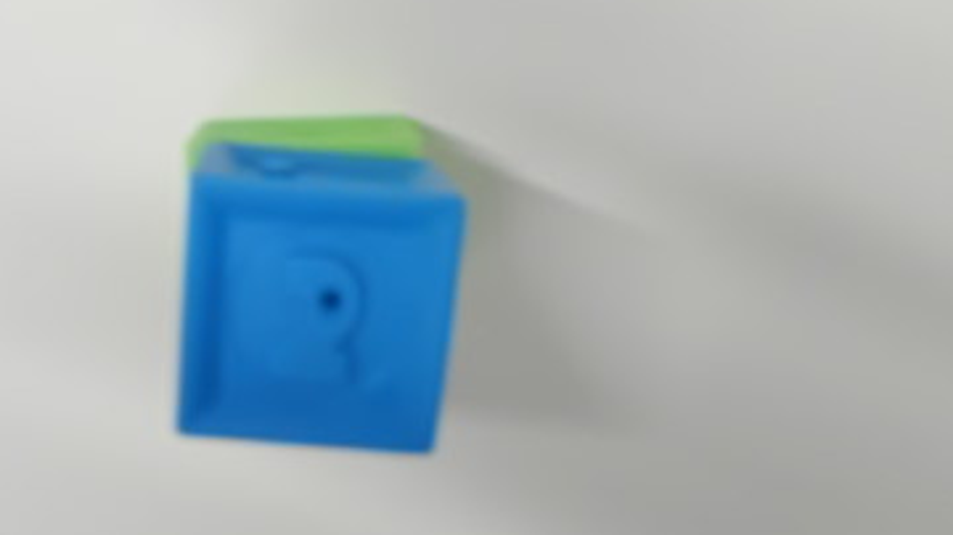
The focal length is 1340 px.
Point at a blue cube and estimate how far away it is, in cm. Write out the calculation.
Location: (321, 271)
Edge pixels: (185, 286), (454, 308)
Size in pixels = √((454 - 185)² + (308 - 286)²) = 270 px
Actual size ≈ 5.3 cm
Depth = focal length × actual size / size in pixels = 1340 × 5.3 / 270 = 26.3 cm
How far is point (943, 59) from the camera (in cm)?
35.0
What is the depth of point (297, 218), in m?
0.259
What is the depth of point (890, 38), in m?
0.348
